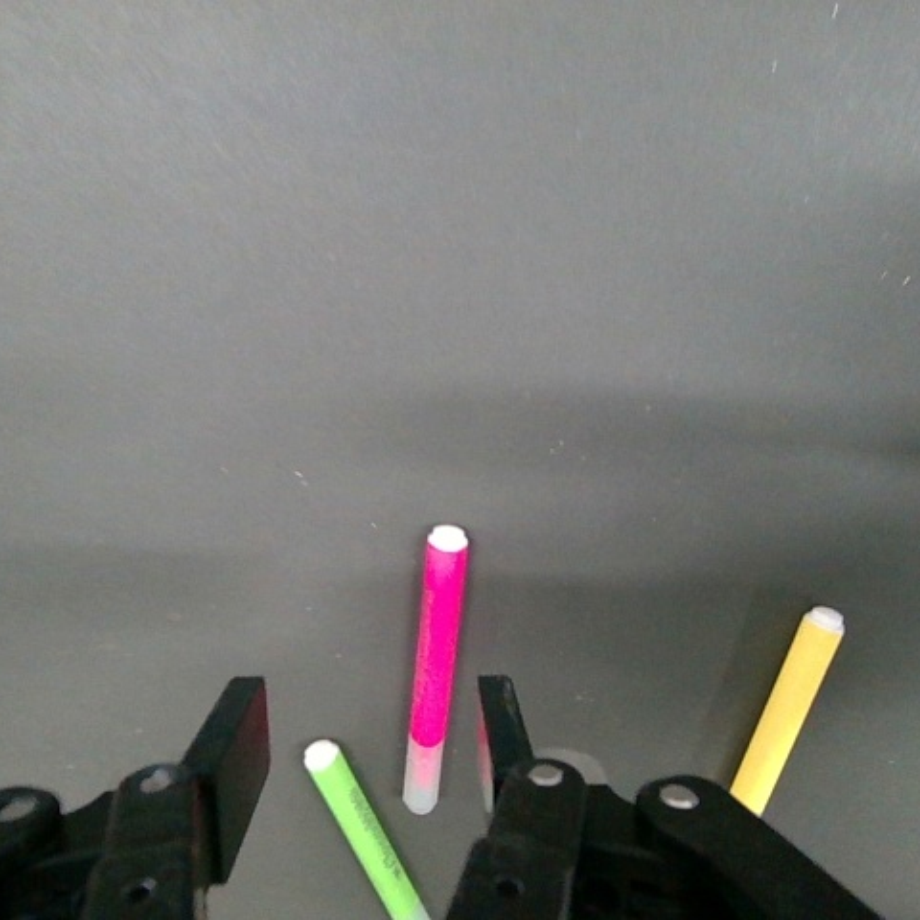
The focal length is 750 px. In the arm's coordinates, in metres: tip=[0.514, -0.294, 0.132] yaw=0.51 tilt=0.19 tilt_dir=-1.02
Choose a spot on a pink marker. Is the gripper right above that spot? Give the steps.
Pink marker: at (447, 541)
Spot straight below the gripper: (389, 526)
Gap right in the image ≈ 0.023 m
Gap up in the image ≈ -0.005 m
Image right, in the arm's axes = (cos(yaw), sin(yaw)) = (cos(0.51), sin(0.51)) = (0.873, 0.488)
Image up, in the arm's axes = (-sin(yaw), cos(yaw)) = (-0.488, 0.873)
Move = gap right · image right + gap up · image up = 0.023 · (0.873, 0.488) + (-0.005) · (-0.488, 0.873) = (0.023, 0.007) m
Goal = tip + move = (0.514, -0.294) + (0.023, 0.007) = (0.537, -0.287) m
Length of the move = √(0.023² + 0.007²) = 0.024 m
Lined up (within 0.02 m)? 0.024 ≥ 0.02, so no
